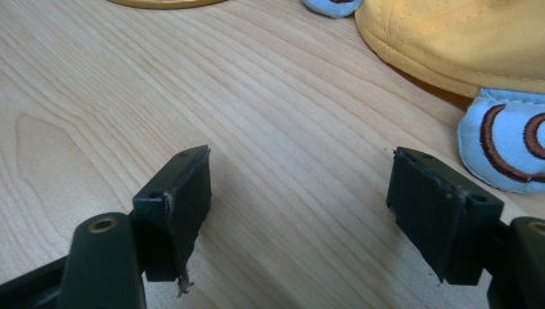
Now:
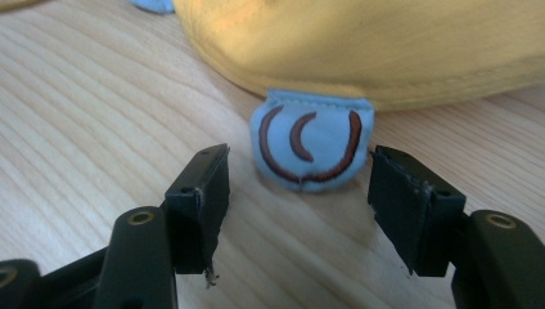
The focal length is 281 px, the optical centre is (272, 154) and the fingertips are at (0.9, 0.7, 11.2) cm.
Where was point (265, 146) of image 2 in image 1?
[489, 142]
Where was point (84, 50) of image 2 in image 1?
[265, 43]
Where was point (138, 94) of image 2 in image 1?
[326, 86]
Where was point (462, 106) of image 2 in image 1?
out of view
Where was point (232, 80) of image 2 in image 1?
[424, 79]
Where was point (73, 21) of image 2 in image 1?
[253, 18]
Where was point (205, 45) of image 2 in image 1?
[402, 45]
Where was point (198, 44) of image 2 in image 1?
[390, 44]
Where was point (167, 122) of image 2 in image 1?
[360, 114]
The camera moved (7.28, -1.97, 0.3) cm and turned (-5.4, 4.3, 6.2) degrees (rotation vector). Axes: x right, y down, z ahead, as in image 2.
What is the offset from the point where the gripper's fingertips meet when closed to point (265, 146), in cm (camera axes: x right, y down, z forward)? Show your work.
Match in image 1: (489, 142)
Lens distortion: small
Without the rotation = (489, 142) rotated by (5.4, -4.3, -6.2) degrees = (456, 95)
Parallax in x = 456 - 265 = 191 px
Pixels from centre = 456 - 272 = 184 px
Depth = (focal length * move right - pixels from centre * move ahead) / parallax = (281 * 7.28 - 184 * 0.3) / 191 = (2045.68 - 55.2) / 191 = 1990.48 / 191 = 10.4 cm
Right of the camera = (x - centre x) * depth / focal length = (265 - 272) * 10.4 / 281 = -0.3 cm
Down from the camera = (y - centre y) * depth / focal length = (146 - 154) * 10.4 / 281 = -0.3 cm
Offset = (right, down, depth) - fingertips = (-0.3, -0.3, 10.4) - (0.9, 0.7, 11.2) = (-1.2, -1.0, -0.8) cm
Between the fingers? maybe
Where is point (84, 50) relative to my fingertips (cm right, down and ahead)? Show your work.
Match in image 1: (265, 43)
Lens distortion: small
Without the rotation = (265, 43) rotated by (5.4, -4.3, -6.2) degrees = (229, 13)
Parallax in x = 229 - 84 = 145 px
Pixels from centre = 229 - 272 = -43 px
Depth = (focal length * move right - pixels from centre * move ahead) / parallax = (281 * 7.28 - (-43) * 0.3) / 145 = (2045.68 - (-12.9)) / 145 = 2058.58 / 145 = 14.2 cm
Right of the camera = (x - centre x) * depth / focal length = (84 - 272) * 14.2 / 281 = -9.5 cm
Down from the camera = (y - centre y) * depth / focal length = (50 - 154) * 14.2 / 281 = -5.3 cm
Offset = (right, down, depth) - fingertips = (-9.5, -5.3, 14.2) - (0.9, 0.7, 11.2) = (-10.4, -6.0, 3.0) cm
Between the fingers? no
